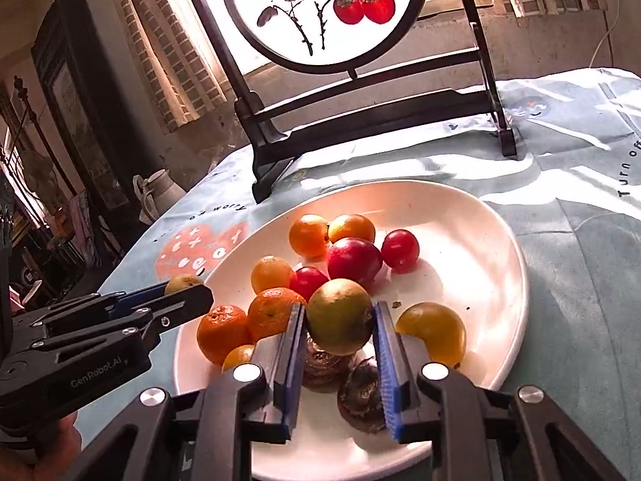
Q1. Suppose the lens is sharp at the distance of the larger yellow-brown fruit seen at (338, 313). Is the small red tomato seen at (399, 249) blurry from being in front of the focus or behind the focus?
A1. behind the focus

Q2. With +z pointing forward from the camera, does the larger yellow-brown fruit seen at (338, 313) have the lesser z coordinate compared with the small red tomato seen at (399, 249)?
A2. yes

